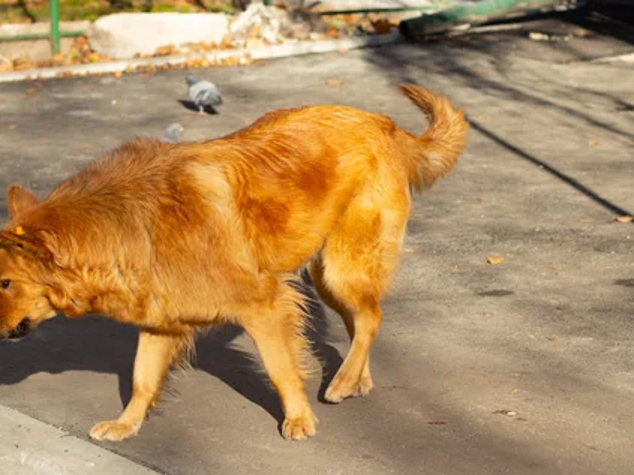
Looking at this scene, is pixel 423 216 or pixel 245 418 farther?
pixel 423 216

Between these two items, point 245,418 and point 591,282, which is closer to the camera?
point 245,418

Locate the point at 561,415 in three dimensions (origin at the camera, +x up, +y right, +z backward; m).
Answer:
(-0.75, 1.02, -6.11)

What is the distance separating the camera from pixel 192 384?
261 inches

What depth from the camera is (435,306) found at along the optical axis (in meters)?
7.80

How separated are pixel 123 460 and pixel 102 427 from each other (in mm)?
456

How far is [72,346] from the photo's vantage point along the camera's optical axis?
23.6 feet

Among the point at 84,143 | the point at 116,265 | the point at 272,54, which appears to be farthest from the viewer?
the point at 272,54

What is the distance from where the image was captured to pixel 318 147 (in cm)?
616

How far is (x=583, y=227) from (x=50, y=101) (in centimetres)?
630

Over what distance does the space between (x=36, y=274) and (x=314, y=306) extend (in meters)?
2.70

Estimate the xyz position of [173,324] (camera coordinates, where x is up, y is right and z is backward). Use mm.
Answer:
(-340, -563, -5706)

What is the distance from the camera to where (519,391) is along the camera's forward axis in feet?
21.1

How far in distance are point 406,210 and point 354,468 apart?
1337 millimetres

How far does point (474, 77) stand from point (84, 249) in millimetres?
9310

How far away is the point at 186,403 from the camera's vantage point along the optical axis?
20.9 feet

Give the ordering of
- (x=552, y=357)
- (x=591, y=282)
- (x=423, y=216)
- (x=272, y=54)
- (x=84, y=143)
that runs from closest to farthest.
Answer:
(x=552, y=357) < (x=591, y=282) < (x=423, y=216) < (x=84, y=143) < (x=272, y=54)

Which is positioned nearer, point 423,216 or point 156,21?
point 423,216

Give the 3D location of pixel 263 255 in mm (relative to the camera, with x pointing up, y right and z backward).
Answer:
(-73, -218, -5886)

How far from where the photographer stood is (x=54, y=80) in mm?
14853

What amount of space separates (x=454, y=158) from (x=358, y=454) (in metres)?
1.79

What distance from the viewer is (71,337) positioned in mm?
7340

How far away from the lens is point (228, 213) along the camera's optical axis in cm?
577
